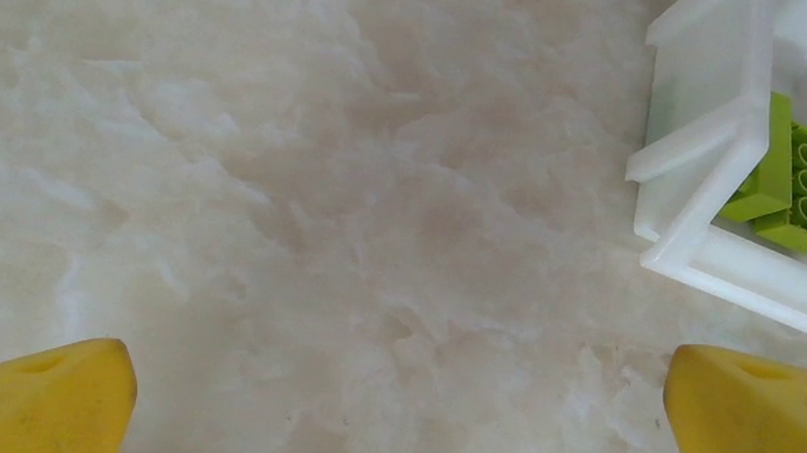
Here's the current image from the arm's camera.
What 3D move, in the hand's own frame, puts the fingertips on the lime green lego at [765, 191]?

right 0.175 metres, down 0.046 metres, forward 0.156 metres

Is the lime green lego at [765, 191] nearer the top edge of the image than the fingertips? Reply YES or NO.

YES

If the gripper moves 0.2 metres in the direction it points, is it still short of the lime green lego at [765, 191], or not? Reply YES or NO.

NO

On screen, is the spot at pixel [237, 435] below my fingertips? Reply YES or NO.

YES

